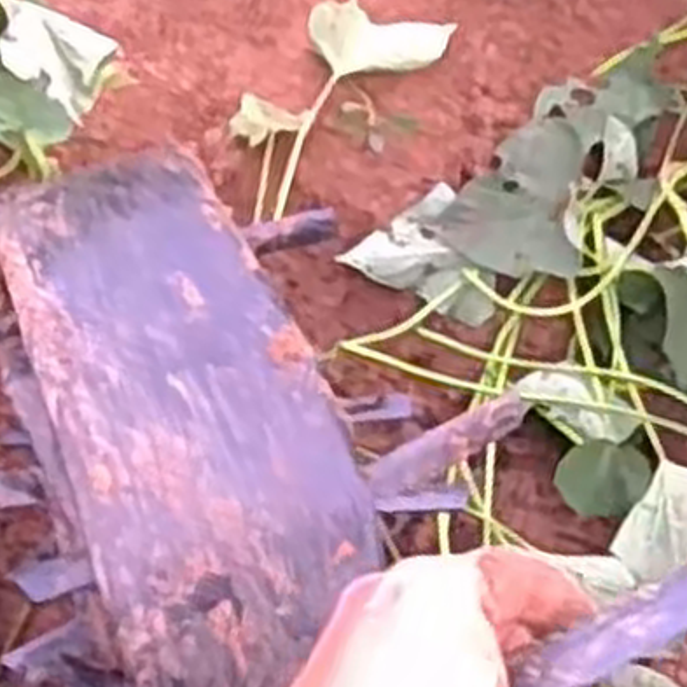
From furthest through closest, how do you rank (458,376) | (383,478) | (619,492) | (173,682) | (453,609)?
1. (458,376)
2. (619,492)
3. (383,478)
4. (173,682)
5. (453,609)

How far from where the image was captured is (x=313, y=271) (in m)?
0.975

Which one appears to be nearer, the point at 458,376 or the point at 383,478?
the point at 383,478

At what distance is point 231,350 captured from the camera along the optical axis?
59.1 cm

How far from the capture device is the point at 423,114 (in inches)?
38.37

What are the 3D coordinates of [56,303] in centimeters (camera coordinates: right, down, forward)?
(-12.6, -1.8, 60.7)

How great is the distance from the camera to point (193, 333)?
0.596 m

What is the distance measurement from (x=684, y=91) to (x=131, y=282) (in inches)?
21.15

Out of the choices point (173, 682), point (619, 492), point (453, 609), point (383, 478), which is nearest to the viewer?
point (453, 609)

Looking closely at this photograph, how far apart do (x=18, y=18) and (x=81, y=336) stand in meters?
0.189

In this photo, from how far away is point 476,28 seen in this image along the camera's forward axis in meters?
1.009

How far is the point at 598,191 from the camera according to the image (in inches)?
38.31

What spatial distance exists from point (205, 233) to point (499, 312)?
37.3cm

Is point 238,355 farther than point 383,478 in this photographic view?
No

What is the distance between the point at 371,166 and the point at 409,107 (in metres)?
0.054

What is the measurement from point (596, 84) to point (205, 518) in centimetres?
54.9

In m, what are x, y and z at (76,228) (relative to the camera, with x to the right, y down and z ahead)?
(-0.128, -0.055, 0.661)

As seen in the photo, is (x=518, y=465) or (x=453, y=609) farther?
(x=518, y=465)

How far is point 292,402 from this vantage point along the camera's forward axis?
57.9 centimetres

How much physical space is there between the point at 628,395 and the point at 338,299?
0.698 ft

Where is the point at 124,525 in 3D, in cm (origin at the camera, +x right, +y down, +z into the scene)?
(-8.7, 7.2, 55.0)

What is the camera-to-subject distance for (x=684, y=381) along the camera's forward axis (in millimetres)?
923

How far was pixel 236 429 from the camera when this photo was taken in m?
0.569
